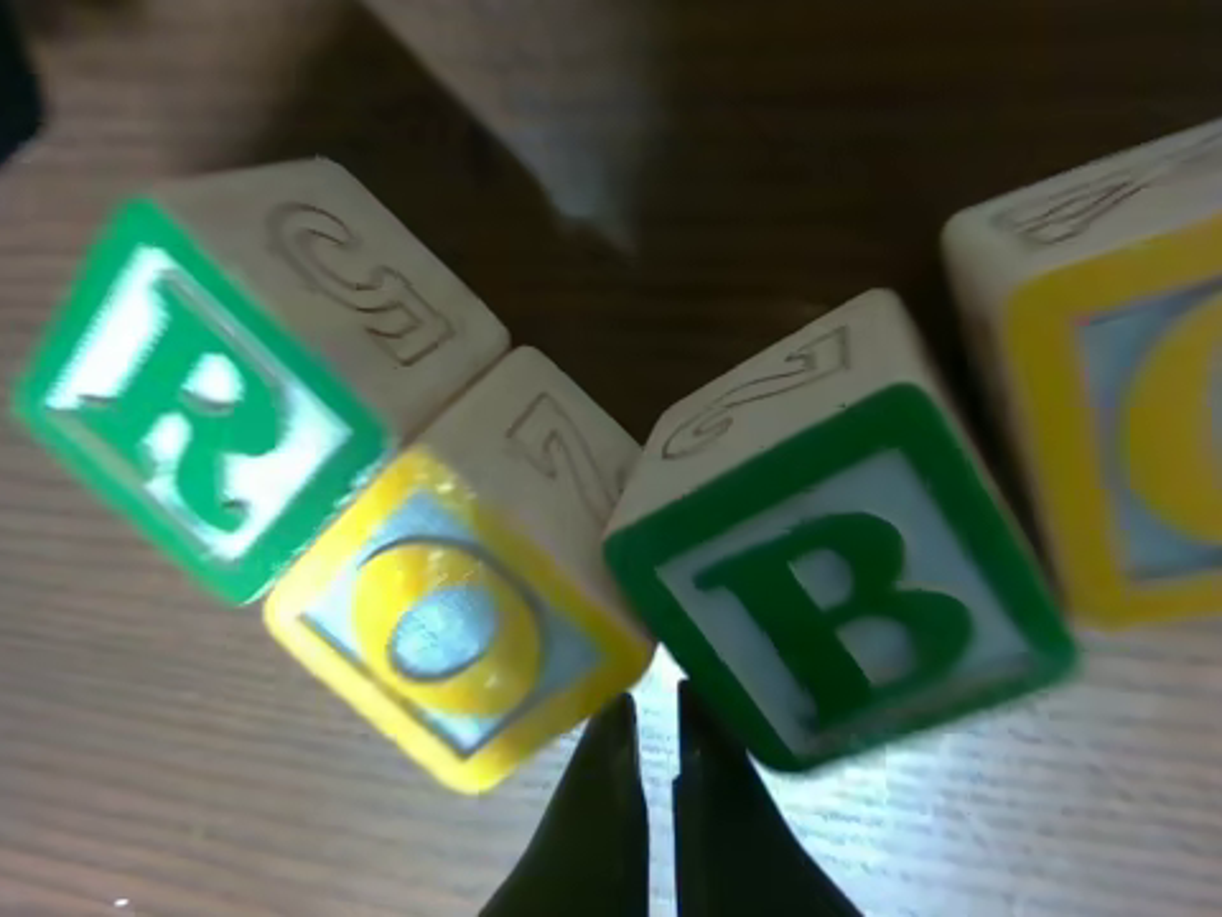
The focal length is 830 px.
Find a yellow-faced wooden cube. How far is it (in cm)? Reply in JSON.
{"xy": [446, 610], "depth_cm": 7.6}
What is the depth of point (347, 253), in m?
0.084
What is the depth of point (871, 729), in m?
0.072
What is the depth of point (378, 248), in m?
0.088
